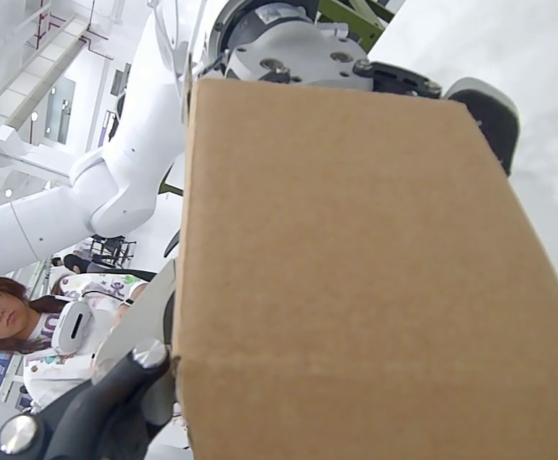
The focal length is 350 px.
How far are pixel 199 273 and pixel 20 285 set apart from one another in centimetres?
112.6

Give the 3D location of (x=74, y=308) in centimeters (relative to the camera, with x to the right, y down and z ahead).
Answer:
(-57.5, 21.8, 86.9)

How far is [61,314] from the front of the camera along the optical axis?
0.851 m

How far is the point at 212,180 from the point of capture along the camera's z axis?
0.257 ft

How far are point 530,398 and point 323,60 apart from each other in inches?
6.92

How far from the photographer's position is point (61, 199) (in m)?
0.426

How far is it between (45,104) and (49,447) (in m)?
7.193

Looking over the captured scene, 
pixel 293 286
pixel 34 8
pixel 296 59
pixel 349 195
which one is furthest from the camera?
pixel 34 8

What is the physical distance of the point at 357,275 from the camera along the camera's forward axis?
0.071m

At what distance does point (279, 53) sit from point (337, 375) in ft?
0.586

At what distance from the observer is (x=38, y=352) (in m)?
0.841

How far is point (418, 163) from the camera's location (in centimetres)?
9.9

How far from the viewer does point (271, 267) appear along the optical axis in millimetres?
66

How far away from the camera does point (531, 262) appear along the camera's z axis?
0.269ft

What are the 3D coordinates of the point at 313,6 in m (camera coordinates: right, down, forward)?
(0.021, -0.140, 0.226)

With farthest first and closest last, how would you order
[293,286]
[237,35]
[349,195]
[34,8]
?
[34,8]
[237,35]
[349,195]
[293,286]

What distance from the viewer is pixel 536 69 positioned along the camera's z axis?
0.299 meters

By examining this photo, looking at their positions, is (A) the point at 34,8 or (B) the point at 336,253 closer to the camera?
(B) the point at 336,253

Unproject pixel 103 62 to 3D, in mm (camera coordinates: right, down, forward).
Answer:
(-3078, -3014, 5706)

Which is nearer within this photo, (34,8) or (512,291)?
(512,291)

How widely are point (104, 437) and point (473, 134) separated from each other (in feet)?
0.396

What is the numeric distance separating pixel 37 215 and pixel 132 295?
603 millimetres

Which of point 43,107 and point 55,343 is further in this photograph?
point 43,107
